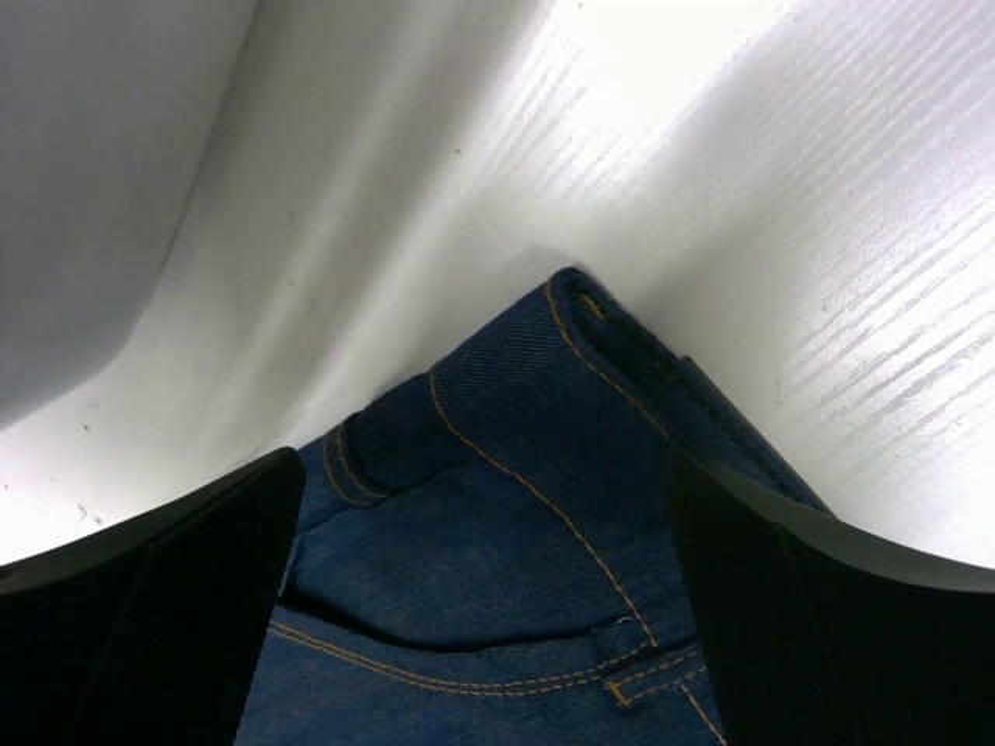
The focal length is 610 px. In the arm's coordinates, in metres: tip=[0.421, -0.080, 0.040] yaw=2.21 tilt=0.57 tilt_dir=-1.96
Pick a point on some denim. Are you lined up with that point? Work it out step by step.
Denim: at (482, 591)
Going straight down, the gripper lands at: (493, 439)
Gap right in the image: about -0.005 m
Gap up in the image: about -0.052 m
Image right, in the arm's axes = (cos(yaw), sin(yaw)) = (cos(2.21), sin(2.21)) = (-0.597, 0.803)
Image up, in the arm's axes = (-sin(yaw), cos(yaw)) = (-0.803, -0.597)
Move = gap right * image right + gap up * image up = -0.005 * (-0.597, 0.803) + (-0.052) * (-0.803, -0.597) = (0.045, 0.027) m
Target = tip + move = (0.421, -0.080) + (0.045, 0.027) = (0.466, -0.053) m
Length of the move = sqrt(0.045^2 + 0.027^2) = 0.052 m
Lined up (within 0.02 m)? 0.052 >= 0.02, so no
